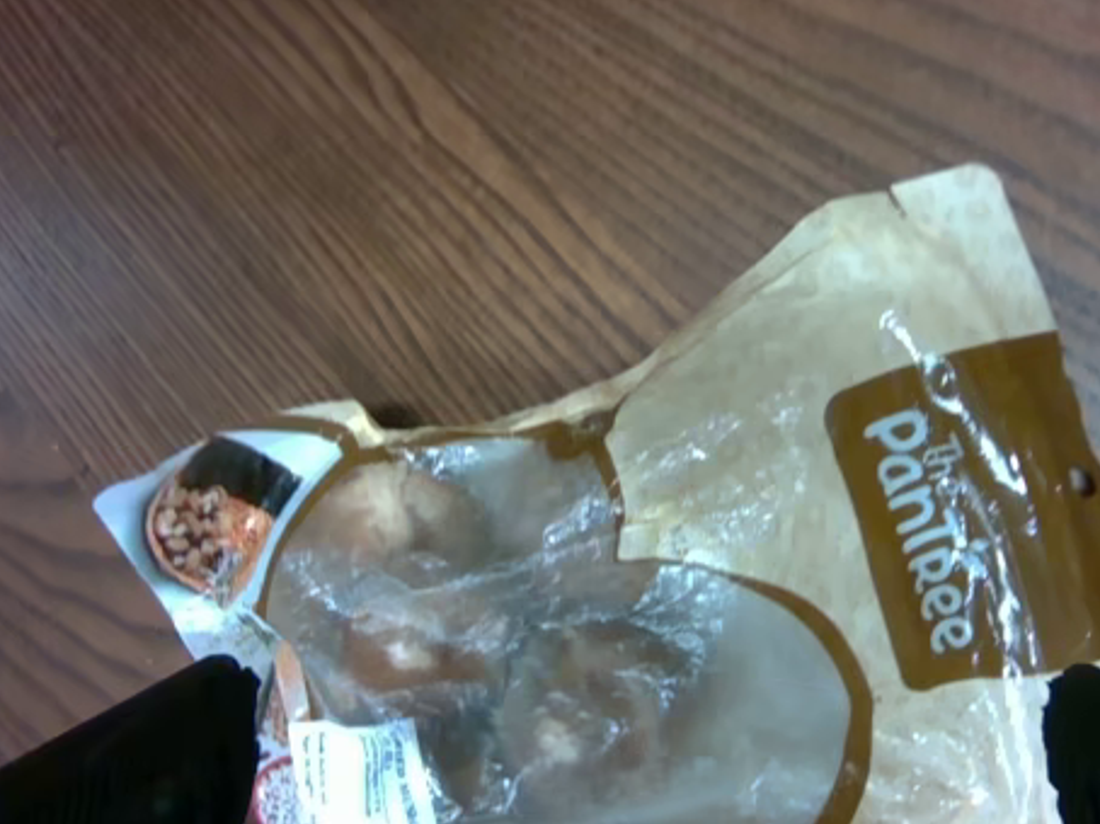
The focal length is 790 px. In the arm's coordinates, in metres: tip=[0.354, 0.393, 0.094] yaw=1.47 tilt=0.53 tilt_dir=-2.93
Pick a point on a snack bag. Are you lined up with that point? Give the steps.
Snack bag: at (682, 611)
Where the gripper would land: (731, 605)
Gap right in the image ~ -0.011 m
Gap up in the image ~ -0.002 m
Image right, in the arm's axes = (cos(yaw), sin(yaw)) = (cos(1.47), sin(1.47)) = (0.101, 0.995)
Image up, in the arm's axes = (-sin(yaw), cos(yaw)) = (-0.995, 0.101)
Move = gap right * image right + gap up * image up = -0.011 * (0.101, 0.995) + (-0.002) * (-0.995, 0.101) = (0.001, -0.011) m
New position = tip + move = (0.354, 0.393) + (0.001, -0.011) = (0.355, 0.382) m
Length of the move = sqrt(0.001**2 + (-0.011)**2) = 0.011 m
Lined up (within 0.02 m)? 0.011 < 0.02, so yes
